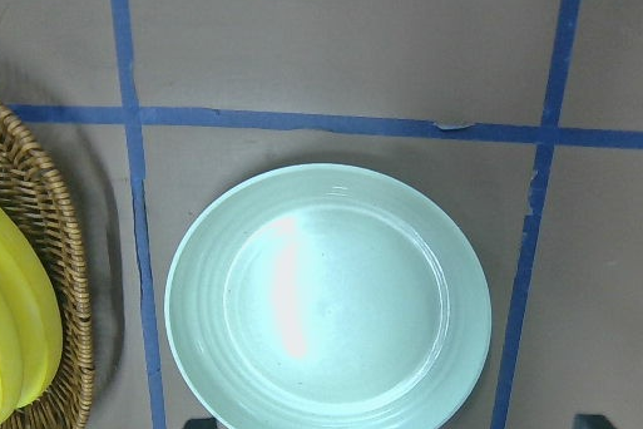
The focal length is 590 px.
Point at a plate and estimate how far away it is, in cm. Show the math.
Position in the image: (326, 299)
Edges: (164, 313), (490, 313)
Size in the image = 490 - 164 = 326 px
True size ≈ 19.6 cm
Distance from the camera = focal length × true size / size in the image = 590 × 19.6 / 326 = 35.5 cm
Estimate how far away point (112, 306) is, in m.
0.39
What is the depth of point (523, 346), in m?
0.38
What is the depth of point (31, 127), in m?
0.34
